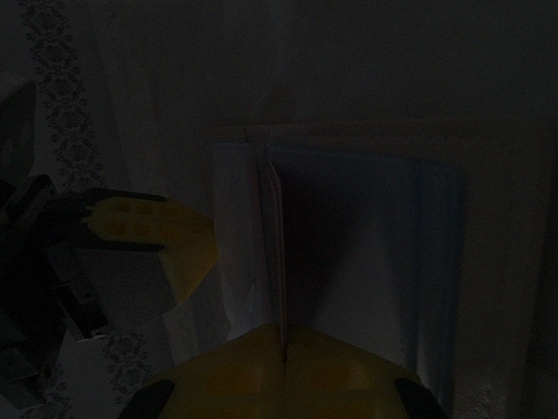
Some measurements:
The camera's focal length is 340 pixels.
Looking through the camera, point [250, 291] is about 5.9 inches away.
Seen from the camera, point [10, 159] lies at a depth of 5.2 inches.
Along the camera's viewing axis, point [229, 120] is 6.0 inches out.
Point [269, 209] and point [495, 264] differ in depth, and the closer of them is point [495, 264].
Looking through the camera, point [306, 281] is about 4.4 inches away.
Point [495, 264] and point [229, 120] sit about 4.7 inches from each other.
